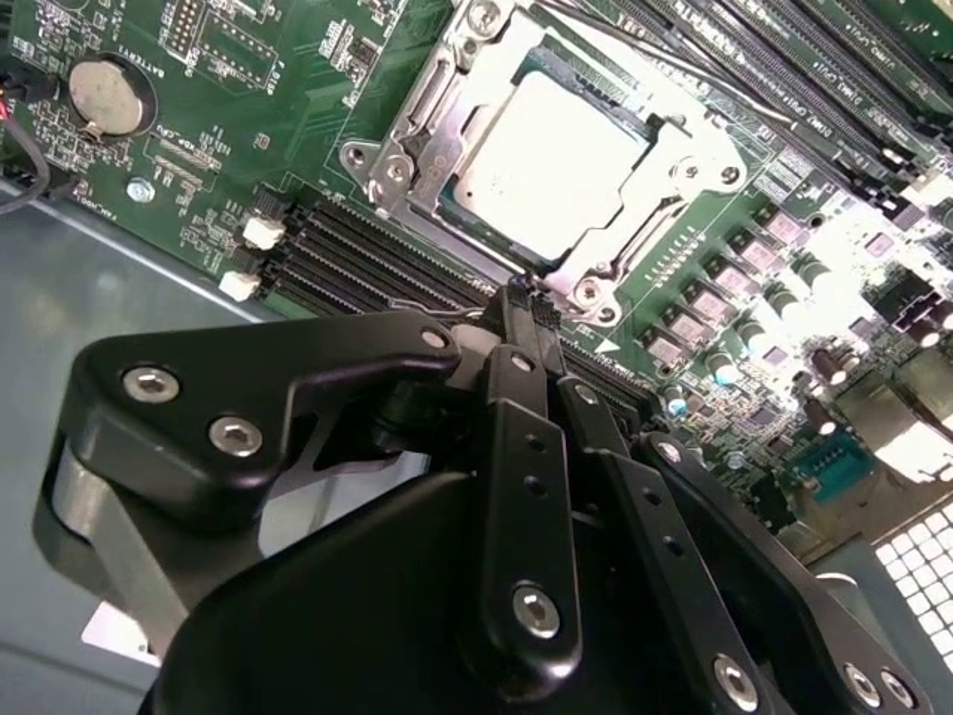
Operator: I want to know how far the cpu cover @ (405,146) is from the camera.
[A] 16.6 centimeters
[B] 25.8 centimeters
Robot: A
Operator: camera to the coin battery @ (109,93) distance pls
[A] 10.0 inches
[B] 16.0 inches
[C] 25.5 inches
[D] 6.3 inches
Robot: D
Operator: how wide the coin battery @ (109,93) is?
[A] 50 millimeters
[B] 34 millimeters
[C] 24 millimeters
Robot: C
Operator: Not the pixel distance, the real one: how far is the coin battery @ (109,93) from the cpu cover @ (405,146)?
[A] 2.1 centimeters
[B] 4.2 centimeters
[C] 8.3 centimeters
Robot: C
